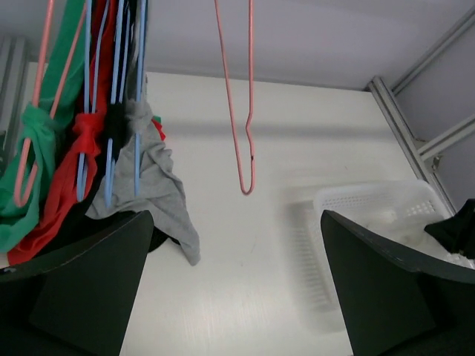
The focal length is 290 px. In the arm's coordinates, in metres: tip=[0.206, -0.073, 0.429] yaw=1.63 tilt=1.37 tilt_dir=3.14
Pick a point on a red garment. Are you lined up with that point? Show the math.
Red garment: pixel (87, 127)
Spot straight below the gripper: (174, 299)
Error right in the image ~ -0.109 m
Error up in the image ~ 0.106 m
Image right, in the arm's axes = (cos(yaw), sin(yaw)) = (cos(1.63), sin(1.63)) = (-0.059, 0.998)
Image up, in the arm's axes = (-sin(yaw), cos(yaw)) = (-0.998, -0.059)
Move = error right * image right + error up * image up = -0.109 * (-0.059, 0.998) + 0.106 * (-0.998, -0.059) = (-0.099, -0.115) m
Goal = tip + move = (0.206, -0.073) + (-0.099, -0.115) = (0.107, -0.188) m
Length of the move = sqrt((-0.099)**2 + (-0.115)**2) = 0.152 m
Lined up (within 0.02 m)? 0.152 >= 0.02, so no
